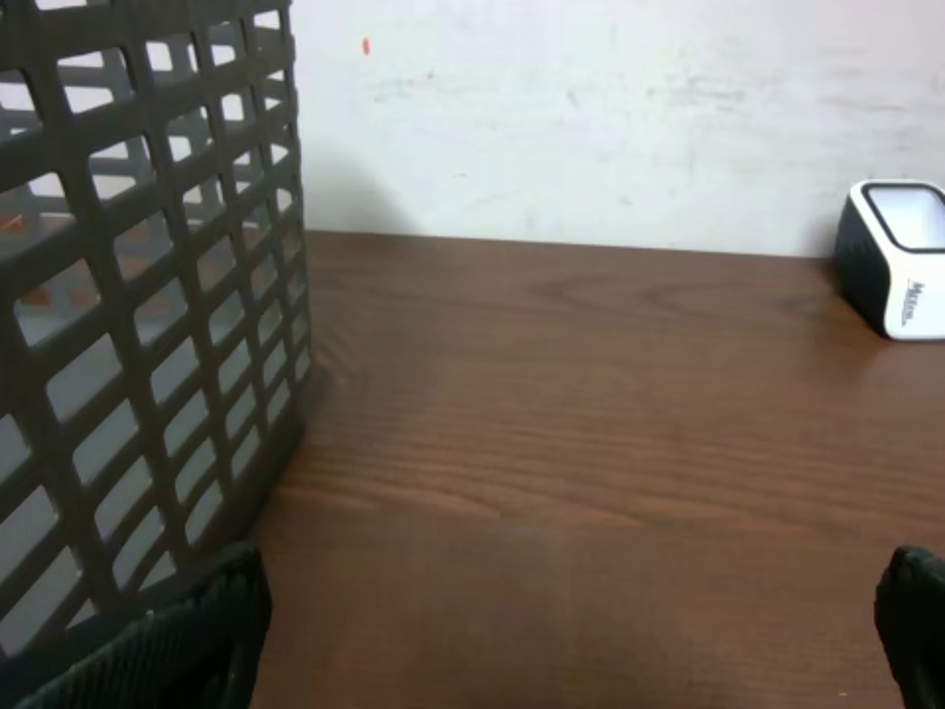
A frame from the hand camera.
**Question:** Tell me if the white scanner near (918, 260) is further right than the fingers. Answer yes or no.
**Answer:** Yes.

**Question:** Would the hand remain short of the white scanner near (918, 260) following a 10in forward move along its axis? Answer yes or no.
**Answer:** Yes.

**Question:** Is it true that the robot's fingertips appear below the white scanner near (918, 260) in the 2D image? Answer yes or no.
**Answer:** Yes.

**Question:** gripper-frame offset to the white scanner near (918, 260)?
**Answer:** Right: 9.8in, down: 2.6in, forward: 14.5in.

